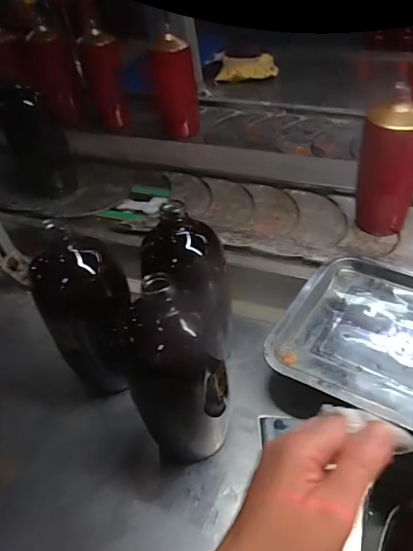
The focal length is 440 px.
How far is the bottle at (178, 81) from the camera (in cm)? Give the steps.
Edges: (164, 23), (183, 140)
True size ≈ 26.2 cm
Size in pixels = √((183 − 164)² + (140 − 23)²) = 119 px
Depth = focal length × true size ÷ size in pixels = 440 × 26.2 ÷ 119 = 96.9 cm
